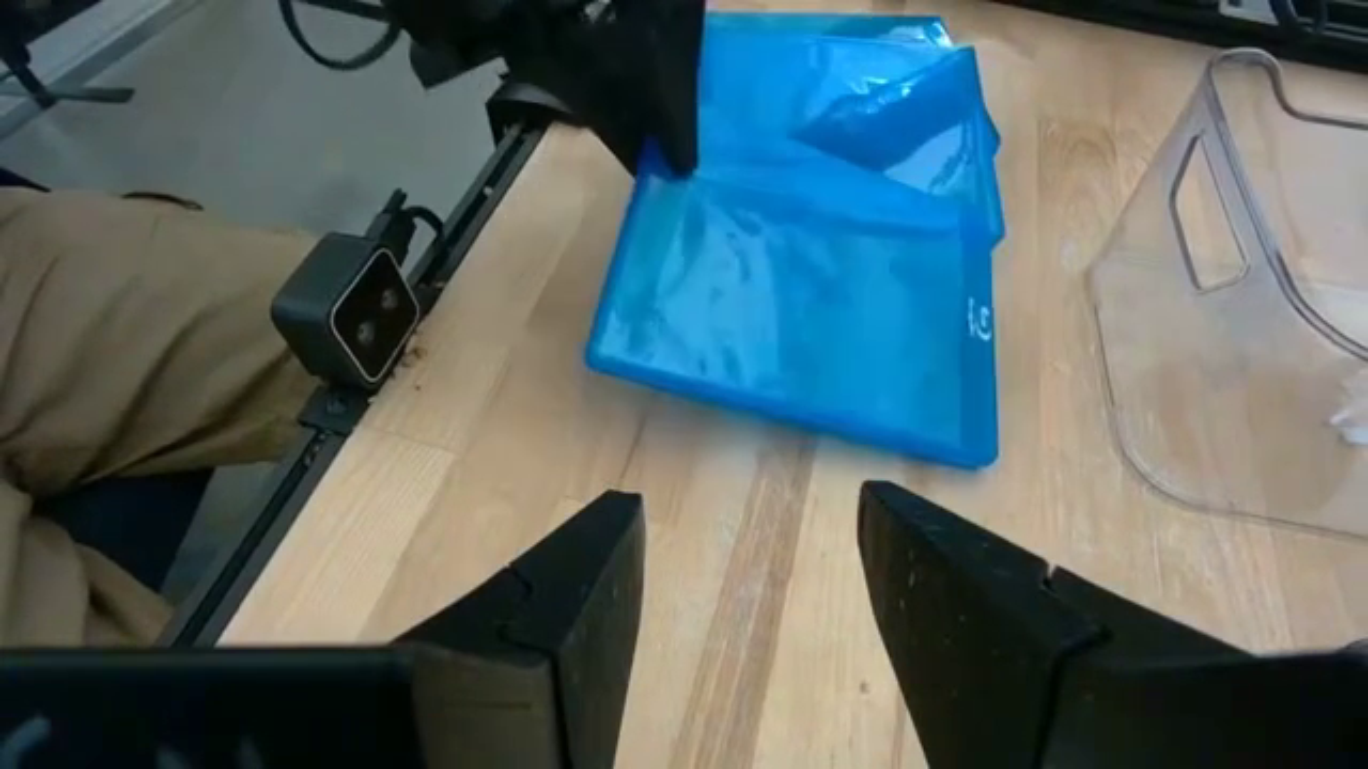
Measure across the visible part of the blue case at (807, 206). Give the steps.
Physical size ≈ 16.7 cm
Edges: (643, 163), (990, 255)
Apparent size = √((990 - 643)² + (255 - 163)²) = 359 px
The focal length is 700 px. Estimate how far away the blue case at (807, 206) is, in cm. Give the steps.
Distance from the camera = focal length × physical size / apparent size = 700 × 16.7 / 359 = 32.6 cm
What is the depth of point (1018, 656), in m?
0.065
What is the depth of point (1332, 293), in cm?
35.4
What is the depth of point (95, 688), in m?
0.036
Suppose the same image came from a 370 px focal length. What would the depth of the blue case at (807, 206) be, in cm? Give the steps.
Distance from the camera = focal length × physical size / apparent size = 370 × 16.7 / 359 = 17.2 cm
